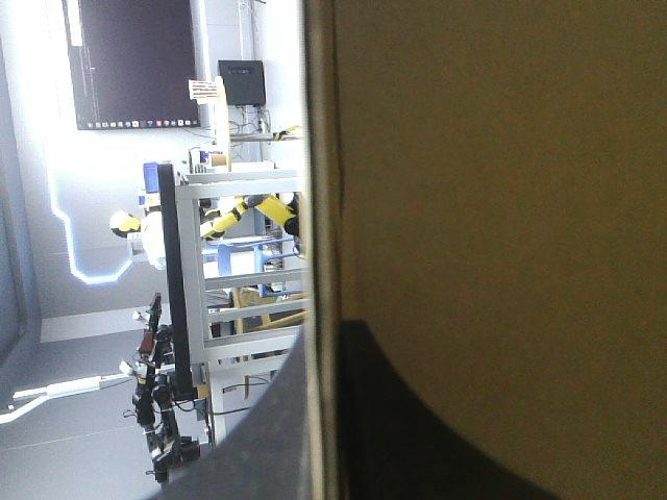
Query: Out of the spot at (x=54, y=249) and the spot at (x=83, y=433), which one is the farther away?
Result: The spot at (x=54, y=249).
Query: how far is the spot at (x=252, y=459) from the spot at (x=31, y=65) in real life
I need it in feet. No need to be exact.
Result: Approximately 19 ft.
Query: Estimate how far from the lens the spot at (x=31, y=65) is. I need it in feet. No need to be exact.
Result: Approximately 16 ft.
